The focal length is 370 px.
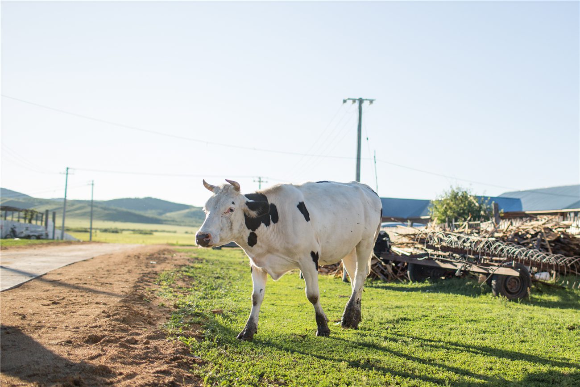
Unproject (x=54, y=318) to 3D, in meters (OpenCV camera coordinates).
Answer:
(-3.53, 1.88, 5.61)

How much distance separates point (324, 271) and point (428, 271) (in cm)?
427

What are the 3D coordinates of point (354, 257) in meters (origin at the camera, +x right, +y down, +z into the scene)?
(1.30, 1.30, 7.60)

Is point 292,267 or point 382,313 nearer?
point 292,267

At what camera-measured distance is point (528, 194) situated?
39219mm

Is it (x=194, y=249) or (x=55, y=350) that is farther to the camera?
(x=194, y=249)

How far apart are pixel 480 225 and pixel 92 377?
15.7 meters

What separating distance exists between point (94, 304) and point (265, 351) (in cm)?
362

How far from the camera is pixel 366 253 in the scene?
285 inches

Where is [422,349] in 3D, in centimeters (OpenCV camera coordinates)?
(190, 223, 536)

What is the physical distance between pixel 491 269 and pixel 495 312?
1.80 meters

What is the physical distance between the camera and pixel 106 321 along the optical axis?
18.0ft

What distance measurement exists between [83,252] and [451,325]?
19.5 metres

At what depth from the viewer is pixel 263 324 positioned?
6500 millimetres

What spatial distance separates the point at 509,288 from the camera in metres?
9.64

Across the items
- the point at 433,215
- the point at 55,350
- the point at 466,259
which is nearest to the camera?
the point at 55,350

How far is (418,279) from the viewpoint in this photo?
1280cm

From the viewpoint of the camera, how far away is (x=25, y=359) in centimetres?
388

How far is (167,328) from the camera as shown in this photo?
5703 mm

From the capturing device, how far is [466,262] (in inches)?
407

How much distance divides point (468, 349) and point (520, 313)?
11.0 ft

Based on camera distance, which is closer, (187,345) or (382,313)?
(187,345)

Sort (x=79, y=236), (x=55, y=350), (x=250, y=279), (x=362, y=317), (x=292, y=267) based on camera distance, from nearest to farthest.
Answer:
1. (x=55, y=350)
2. (x=292, y=267)
3. (x=362, y=317)
4. (x=250, y=279)
5. (x=79, y=236)
